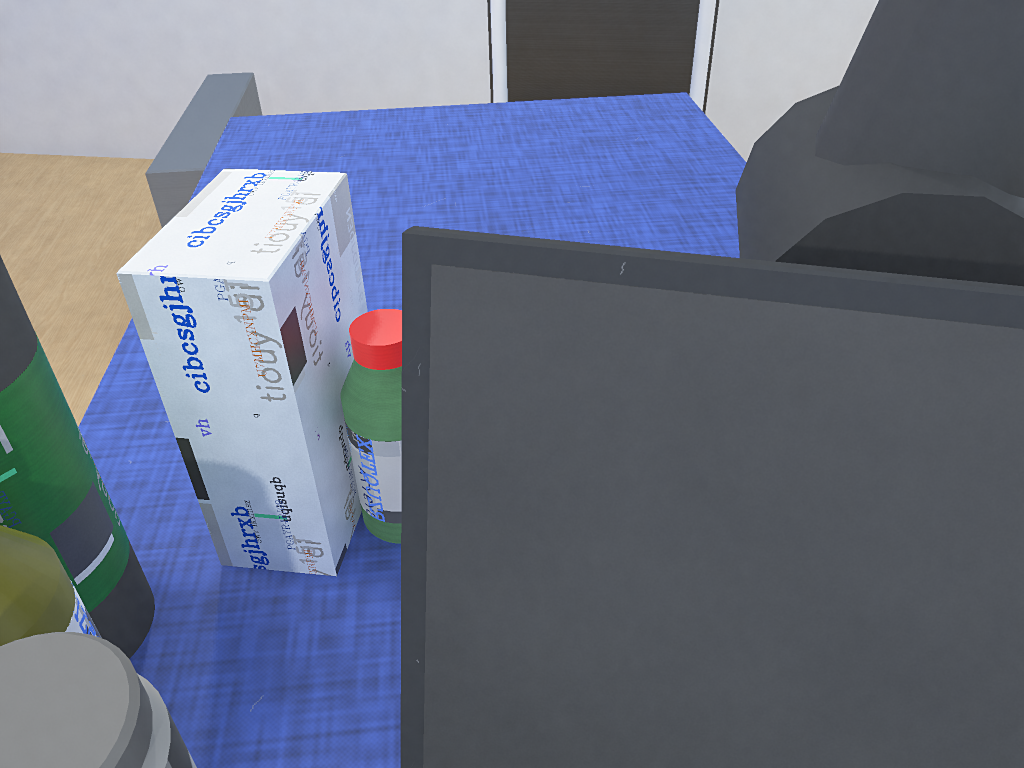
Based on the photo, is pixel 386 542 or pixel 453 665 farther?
pixel 386 542

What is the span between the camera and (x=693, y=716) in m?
0.26

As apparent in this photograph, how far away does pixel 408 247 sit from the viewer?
0.755 ft

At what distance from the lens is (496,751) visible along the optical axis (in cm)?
28.6

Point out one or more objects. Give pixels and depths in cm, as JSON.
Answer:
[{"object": "box", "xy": [258, 360], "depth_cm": 32.1}]

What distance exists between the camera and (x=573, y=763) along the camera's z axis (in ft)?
0.92

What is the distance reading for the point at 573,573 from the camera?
0.831 ft

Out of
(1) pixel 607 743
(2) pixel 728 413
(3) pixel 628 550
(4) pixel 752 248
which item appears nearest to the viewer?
(2) pixel 728 413

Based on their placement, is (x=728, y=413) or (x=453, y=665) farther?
(x=453, y=665)

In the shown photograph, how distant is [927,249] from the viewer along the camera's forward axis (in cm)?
25.1

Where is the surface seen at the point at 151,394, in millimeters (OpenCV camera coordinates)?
(-230, 7, 519)

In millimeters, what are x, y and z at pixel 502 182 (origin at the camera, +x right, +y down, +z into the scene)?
(-9, -191, 770)

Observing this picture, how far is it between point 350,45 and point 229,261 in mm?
2563

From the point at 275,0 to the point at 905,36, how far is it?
8.882 feet

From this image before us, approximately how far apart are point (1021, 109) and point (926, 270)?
0.169 feet

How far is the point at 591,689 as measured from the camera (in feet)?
0.88

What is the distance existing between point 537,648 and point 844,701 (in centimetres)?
9.5

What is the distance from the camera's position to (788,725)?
0.25 m
